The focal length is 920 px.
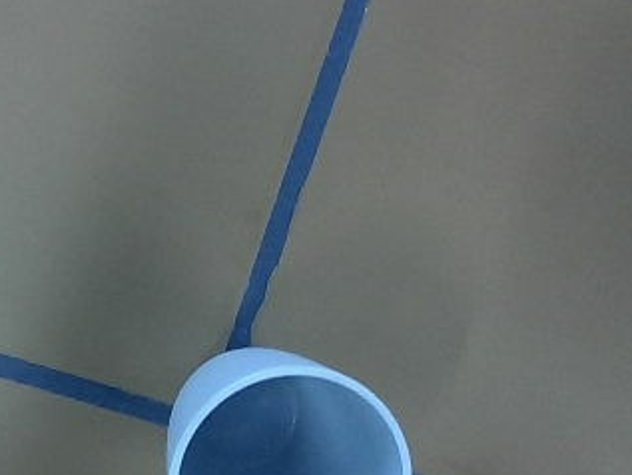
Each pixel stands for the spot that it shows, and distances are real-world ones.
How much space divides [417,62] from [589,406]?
0.181 metres

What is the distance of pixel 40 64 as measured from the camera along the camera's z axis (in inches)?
15.43

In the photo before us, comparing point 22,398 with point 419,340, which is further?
point 419,340

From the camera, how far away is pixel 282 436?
41.7 centimetres

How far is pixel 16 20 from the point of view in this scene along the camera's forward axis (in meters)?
0.389

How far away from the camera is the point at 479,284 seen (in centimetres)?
43.8

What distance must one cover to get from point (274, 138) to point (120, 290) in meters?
0.096

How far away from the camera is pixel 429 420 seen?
1.431 ft

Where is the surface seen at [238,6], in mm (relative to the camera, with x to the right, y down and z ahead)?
(-34, -101, 409)

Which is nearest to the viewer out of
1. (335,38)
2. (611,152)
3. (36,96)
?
(36,96)

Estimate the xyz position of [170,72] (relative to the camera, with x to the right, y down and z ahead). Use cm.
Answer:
(-6.4, -7.2, 40.4)

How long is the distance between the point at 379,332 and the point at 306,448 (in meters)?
0.066

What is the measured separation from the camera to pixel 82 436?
1.319ft

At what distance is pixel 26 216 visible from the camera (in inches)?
15.47

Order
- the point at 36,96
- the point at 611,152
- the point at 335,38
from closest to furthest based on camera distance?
the point at 36,96 → the point at 335,38 → the point at 611,152

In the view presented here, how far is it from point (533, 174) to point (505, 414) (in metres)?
0.112

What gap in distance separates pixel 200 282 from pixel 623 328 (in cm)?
20.2

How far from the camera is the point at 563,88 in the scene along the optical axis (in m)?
0.442

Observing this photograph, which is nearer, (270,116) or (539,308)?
(270,116)

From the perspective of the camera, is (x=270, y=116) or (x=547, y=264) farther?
(x=547, y=264)

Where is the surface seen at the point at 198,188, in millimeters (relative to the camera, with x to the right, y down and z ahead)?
(-52, -22, 409)

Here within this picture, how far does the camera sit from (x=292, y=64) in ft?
1.363

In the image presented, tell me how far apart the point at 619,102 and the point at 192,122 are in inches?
7.77
